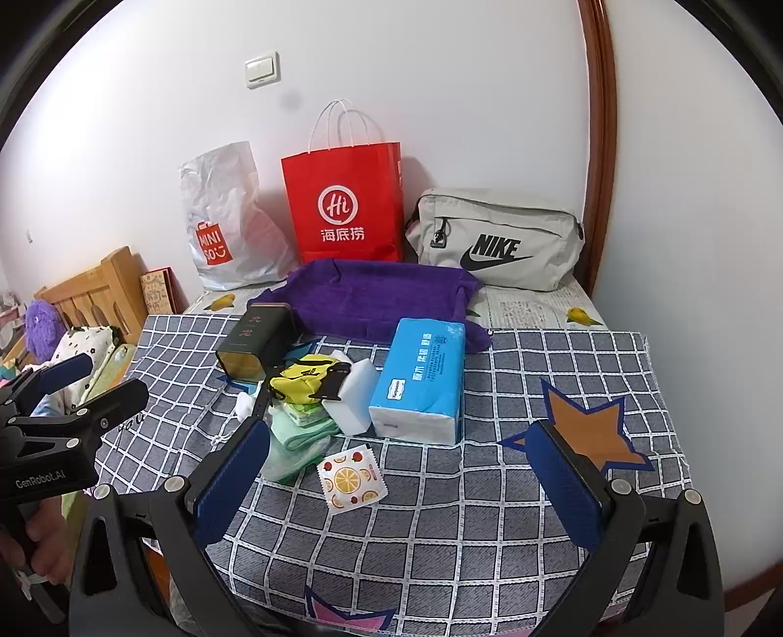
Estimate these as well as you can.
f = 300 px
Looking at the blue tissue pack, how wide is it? Roughly 88 millimetres
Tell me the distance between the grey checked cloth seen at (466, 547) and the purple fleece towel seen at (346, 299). Roughly 450 millimetres
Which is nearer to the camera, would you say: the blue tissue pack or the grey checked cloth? The grey checked cloth
